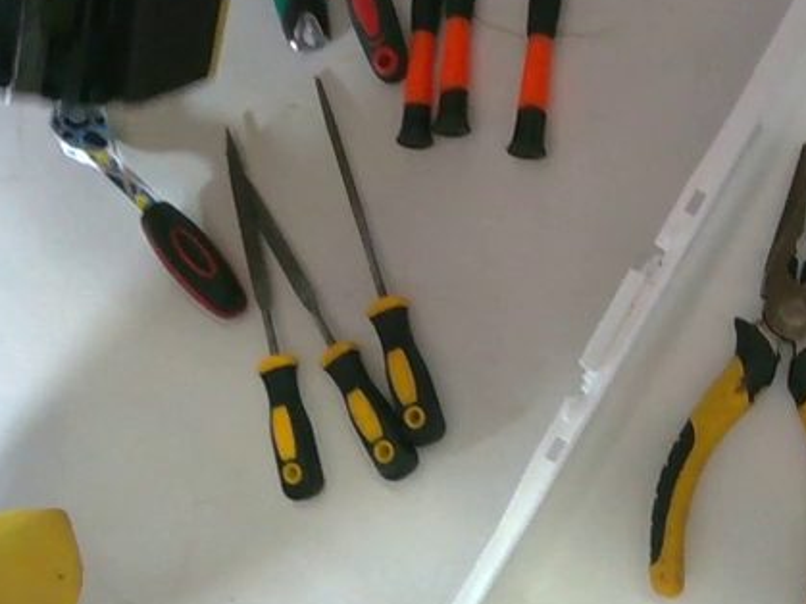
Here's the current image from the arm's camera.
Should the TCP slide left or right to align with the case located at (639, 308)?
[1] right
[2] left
1
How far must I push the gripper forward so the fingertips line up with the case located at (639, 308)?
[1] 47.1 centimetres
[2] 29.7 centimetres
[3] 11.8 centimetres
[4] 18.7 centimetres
3
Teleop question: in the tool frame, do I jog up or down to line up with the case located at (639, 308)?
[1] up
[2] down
2
